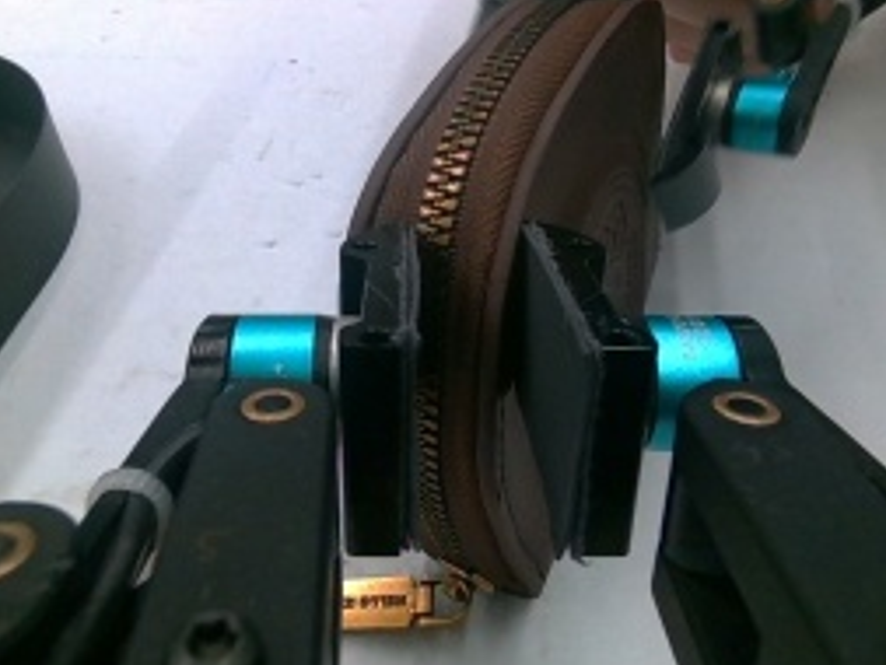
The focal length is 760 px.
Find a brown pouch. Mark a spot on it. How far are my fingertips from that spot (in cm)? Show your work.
Where the fingertips would meet: pixel (464, 333), depth ≈ 11.4 cm
Brown pouch: pixel (520, 148), depth ≈ 10.5 cm
Ahead = object depth - fingertip depth = 10.5 - 11.4 = -0.9 cm
Right of the fingertips ≈ 0.7 cm
Down from the fingertips ≈ -2.6 cm
Total distance = √(ahead² + right² + down²) = √((-0.9)² + 0.7² + (-2.6)²) = 2.8 cm
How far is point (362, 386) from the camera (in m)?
0.077
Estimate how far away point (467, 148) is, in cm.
10.6
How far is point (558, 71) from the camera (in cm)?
11.3
